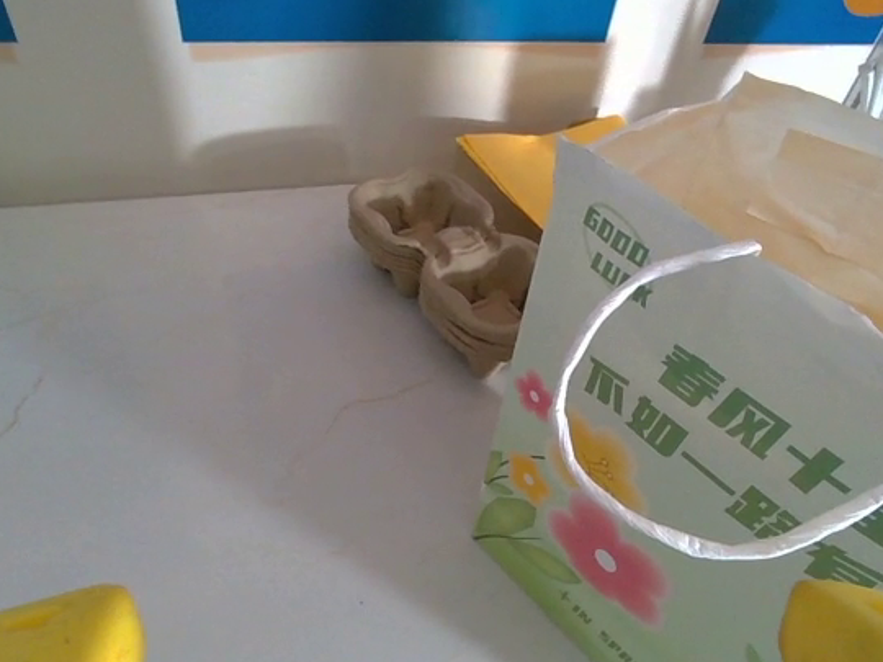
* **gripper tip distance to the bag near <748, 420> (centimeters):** 13.7
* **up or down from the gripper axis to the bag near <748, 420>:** down
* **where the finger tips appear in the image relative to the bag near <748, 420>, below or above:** below
